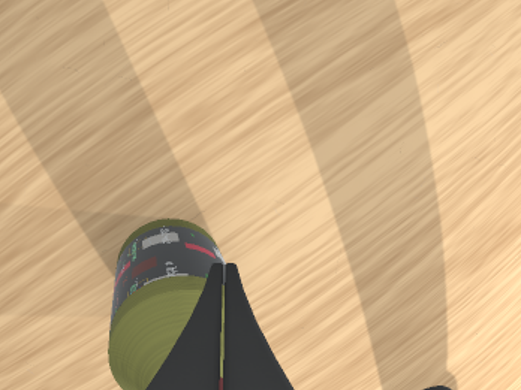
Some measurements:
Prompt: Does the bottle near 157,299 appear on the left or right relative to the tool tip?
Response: left

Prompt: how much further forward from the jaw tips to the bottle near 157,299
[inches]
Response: 1.0

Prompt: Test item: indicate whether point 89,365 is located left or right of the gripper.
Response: left

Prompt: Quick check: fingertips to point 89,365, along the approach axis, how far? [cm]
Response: 11.4

